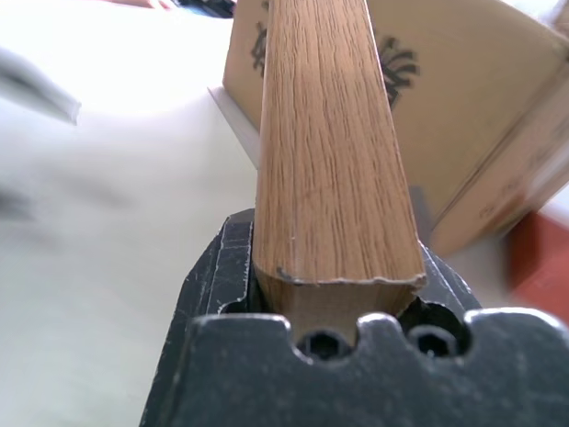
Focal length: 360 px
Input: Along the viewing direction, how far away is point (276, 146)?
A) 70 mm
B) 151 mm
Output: A) 70 mm
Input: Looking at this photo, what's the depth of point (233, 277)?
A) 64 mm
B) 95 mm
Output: A) 64 mm
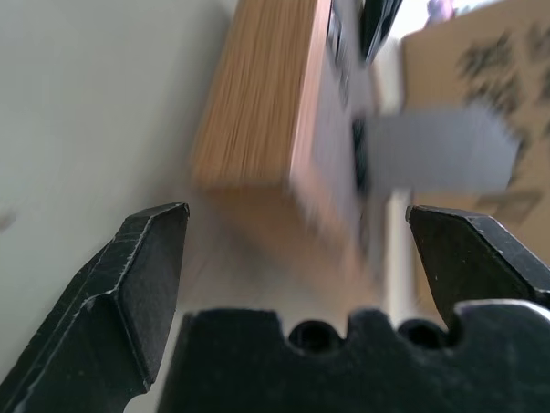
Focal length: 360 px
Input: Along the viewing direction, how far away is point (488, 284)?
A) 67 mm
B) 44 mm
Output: A) 67 mm
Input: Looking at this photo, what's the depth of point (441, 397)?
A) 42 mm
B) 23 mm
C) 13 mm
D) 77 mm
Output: A) 42 mm
